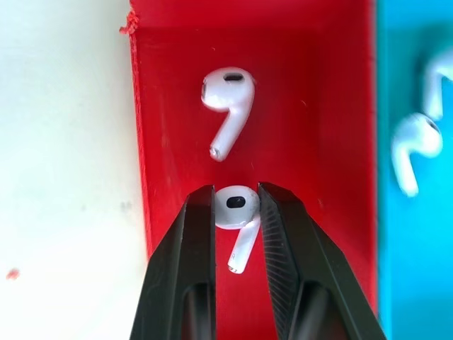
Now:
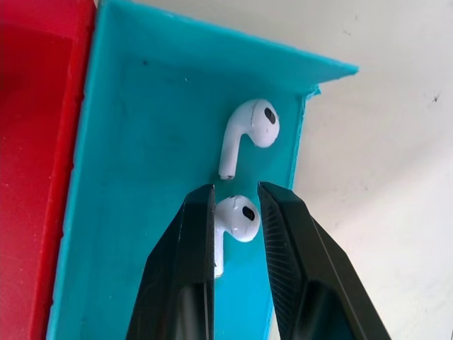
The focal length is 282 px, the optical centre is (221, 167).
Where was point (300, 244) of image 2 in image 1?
on the gripper
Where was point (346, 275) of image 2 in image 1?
on the gripper
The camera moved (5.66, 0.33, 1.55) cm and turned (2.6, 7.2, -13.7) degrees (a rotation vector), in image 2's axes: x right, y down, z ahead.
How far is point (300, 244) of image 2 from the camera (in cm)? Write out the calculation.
Match in image 1: it moves with the camera, so can't triangulate
Depth ≈ 6.5 cm
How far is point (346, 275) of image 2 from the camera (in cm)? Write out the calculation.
Match in image 1: it moves with the camera, so can't triangulate
Depth ≈ 6.2 cm
